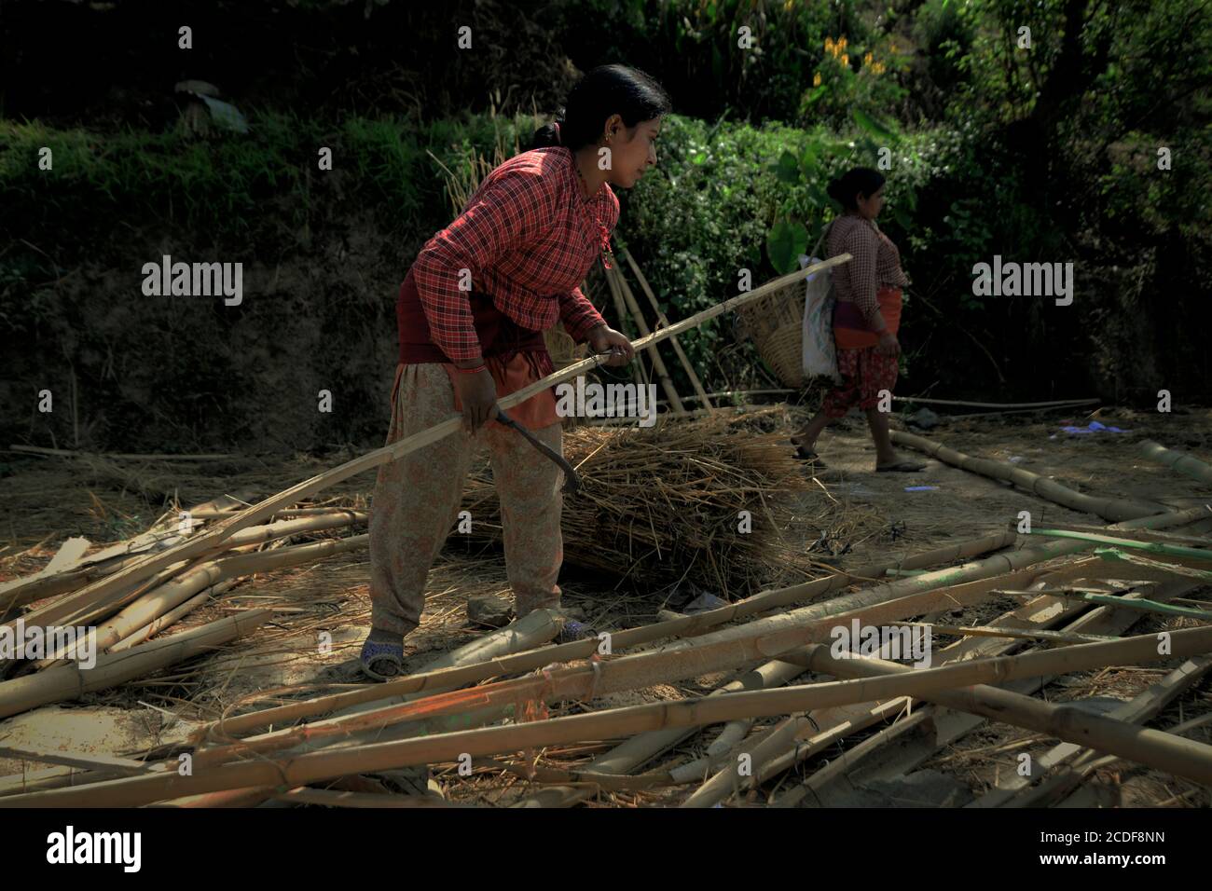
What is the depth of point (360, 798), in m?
1.989
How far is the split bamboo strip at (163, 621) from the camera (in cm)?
312.7
